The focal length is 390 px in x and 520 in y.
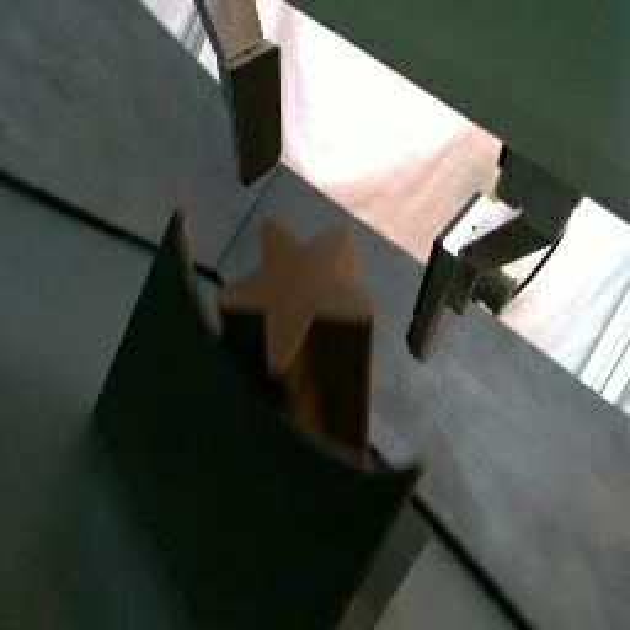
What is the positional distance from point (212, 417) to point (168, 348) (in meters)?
0.031

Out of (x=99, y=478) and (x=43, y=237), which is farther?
(x=43, y=237)

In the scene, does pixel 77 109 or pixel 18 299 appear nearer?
pixel 18 299

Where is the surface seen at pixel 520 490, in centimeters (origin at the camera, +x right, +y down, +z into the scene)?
(17.2, 10.5, 30.8)

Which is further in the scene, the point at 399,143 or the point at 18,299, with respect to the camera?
the point at 399,143

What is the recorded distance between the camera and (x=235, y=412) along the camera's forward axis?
4.94 inches

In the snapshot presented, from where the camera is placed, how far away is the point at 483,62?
0.236 feet

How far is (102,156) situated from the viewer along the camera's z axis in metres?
0.351

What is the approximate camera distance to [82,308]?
0.734ft

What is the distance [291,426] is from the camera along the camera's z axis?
11.4 cm

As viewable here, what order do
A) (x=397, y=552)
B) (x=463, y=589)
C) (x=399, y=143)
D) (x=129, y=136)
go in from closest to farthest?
(x=397, y=552), (x=463, y=589), (x=129, y=136), (x=399, y=143)

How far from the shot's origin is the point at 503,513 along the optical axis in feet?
0.978

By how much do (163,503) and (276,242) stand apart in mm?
82

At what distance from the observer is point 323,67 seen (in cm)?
67.9

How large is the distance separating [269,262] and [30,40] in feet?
1.023

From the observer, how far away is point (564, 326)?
1.532ft

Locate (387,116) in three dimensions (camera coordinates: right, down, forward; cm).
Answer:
(12.5, -23.5, 59.9)

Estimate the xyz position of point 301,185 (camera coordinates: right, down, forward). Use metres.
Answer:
(-0.009, -0.147, 0.571)

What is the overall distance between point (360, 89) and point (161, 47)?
1.074ft

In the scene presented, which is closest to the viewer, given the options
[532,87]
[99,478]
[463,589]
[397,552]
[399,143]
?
[532,87]

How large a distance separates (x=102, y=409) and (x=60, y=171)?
0.749 ft

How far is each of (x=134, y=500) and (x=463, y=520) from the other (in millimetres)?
248

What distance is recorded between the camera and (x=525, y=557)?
11.02 inches
